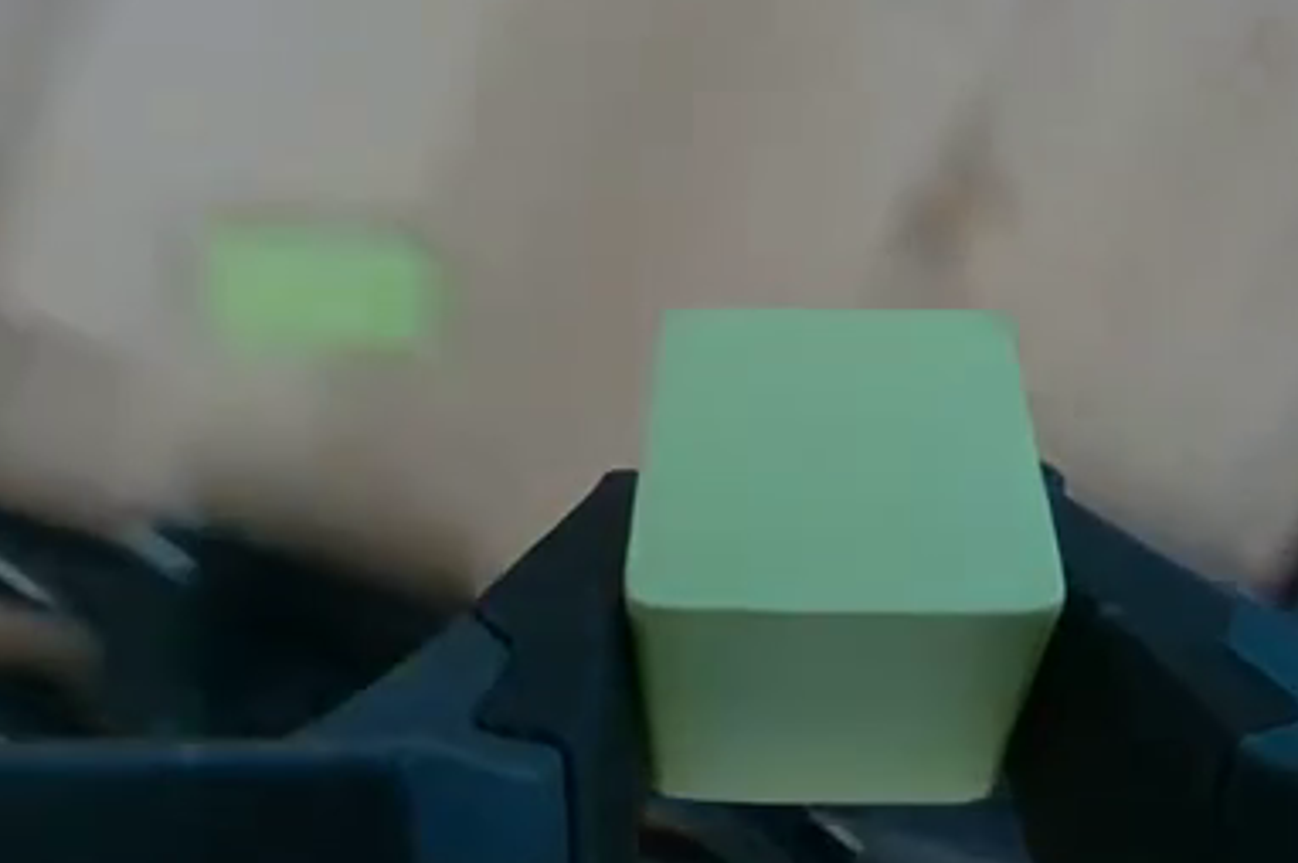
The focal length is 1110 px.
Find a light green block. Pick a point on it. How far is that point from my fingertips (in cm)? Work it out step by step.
Where the fingertips would meet: pixel (805, 527), depth ≈ 11.0 cm
Light green block: pixel (837, 545), depth ≈ 7.8 cm
Forward = object depth − fingertip depth = 7.8 − 11.0 = -3.2 cm
Right of the fingertips ≈ -0.1 cm
Down from the fingertips ≈ -0.4 cm
Distance = √(forward² + right² + down²) = √((-3.2)² + (-0.1)² + (-0.4)²) = 3.2 cm
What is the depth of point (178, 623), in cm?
31.1
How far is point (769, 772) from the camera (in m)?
0.089
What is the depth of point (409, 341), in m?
0.327
